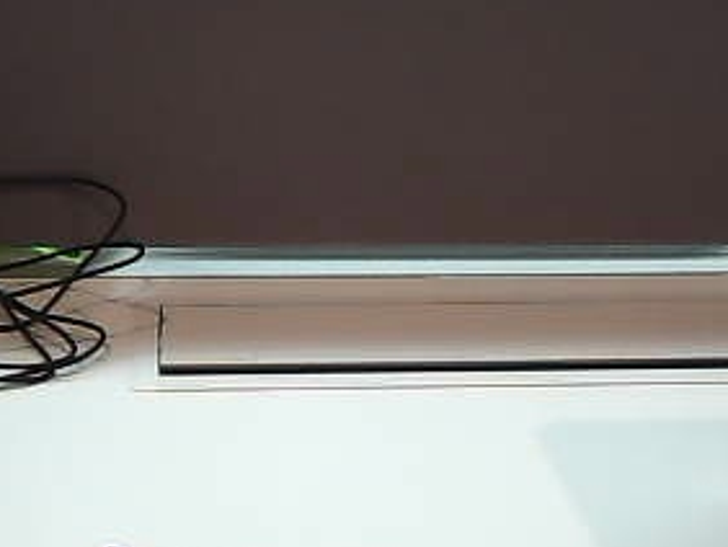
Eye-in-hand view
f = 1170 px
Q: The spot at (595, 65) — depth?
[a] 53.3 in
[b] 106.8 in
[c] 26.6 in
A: c
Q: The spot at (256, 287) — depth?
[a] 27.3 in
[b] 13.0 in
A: a
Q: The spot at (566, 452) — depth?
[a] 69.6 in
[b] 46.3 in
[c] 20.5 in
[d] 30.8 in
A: c
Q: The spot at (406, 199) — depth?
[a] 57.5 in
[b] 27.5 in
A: b
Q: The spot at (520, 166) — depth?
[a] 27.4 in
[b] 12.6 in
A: a
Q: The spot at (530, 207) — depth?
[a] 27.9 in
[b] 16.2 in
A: a
